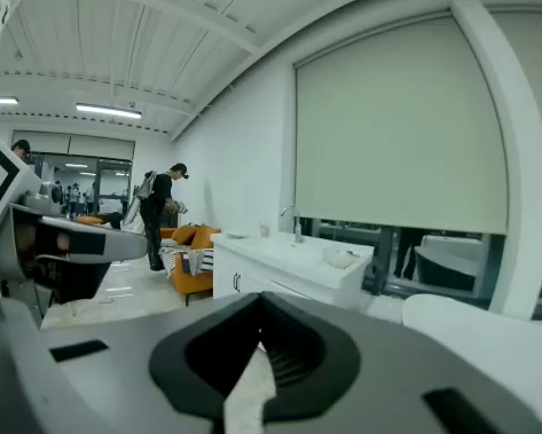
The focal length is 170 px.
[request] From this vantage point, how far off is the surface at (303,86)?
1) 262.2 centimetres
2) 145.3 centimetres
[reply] 2)
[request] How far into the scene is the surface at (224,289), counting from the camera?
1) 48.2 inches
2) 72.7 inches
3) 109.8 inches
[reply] 1)
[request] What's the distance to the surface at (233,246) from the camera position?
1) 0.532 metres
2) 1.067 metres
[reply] 2)
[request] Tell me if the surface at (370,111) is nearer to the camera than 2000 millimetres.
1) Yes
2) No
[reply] 1)
